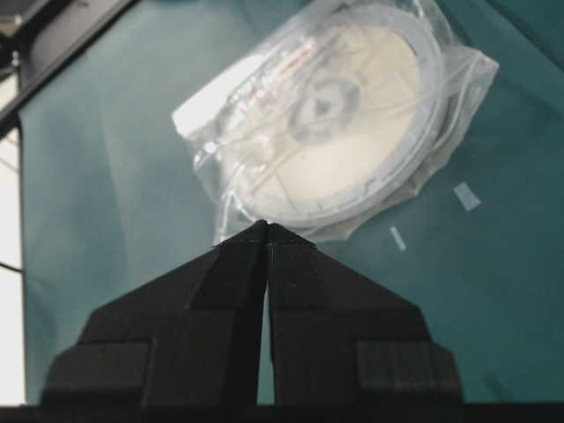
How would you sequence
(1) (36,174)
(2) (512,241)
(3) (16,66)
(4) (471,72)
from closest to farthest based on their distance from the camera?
(2) (512,241) → (4) (471,72) → (1) (36,174) → (3) (16,66)

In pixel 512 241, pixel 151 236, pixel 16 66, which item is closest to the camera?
pixel 512 241

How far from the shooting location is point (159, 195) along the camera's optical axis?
1.551 feet

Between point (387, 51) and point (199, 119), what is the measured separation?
169 millimetres

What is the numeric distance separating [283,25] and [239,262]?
38.8 cm

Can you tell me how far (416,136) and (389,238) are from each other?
6.7 centimetres

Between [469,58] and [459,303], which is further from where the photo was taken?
[469,58]

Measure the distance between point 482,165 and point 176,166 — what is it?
0.249 meters

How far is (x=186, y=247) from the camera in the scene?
0.430 metres

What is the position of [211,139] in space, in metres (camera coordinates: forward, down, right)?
(0.464, -0.064, -0.055)

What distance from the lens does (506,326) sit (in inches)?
11.34

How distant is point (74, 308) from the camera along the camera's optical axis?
18.70 inches

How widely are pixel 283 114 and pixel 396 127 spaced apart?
0.315 feet

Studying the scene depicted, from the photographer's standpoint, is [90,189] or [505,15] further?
[90,189]

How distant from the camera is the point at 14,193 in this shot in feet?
1.970

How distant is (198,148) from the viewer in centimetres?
46.8

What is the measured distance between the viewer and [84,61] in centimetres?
63.9

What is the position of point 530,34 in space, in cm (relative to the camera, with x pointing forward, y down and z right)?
(34.4, -11.1, 15.1)

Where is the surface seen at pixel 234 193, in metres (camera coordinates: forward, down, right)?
(0.422, -0.019, -0.033)

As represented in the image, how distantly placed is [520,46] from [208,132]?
241 millimetres

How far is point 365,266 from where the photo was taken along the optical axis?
13.63 inches

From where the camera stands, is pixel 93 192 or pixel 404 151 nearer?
pixel 404 151

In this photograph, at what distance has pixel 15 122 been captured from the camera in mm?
671
